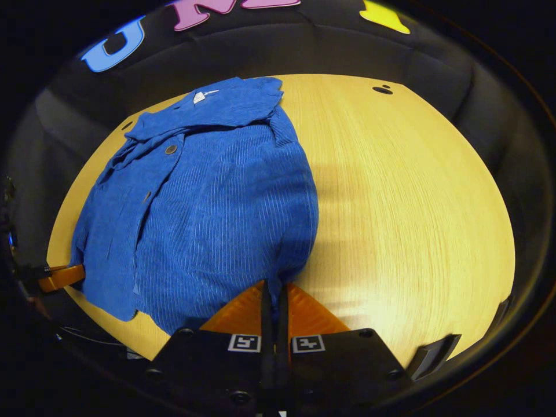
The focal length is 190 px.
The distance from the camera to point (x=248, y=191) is 18 centimetres.
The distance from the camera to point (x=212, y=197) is 18 centimetres.
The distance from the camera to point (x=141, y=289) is 13 centimetres.
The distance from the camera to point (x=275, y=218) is 16 centimetres.
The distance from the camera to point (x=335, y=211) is 17 centimetres.
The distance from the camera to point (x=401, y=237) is 14 centimetres.
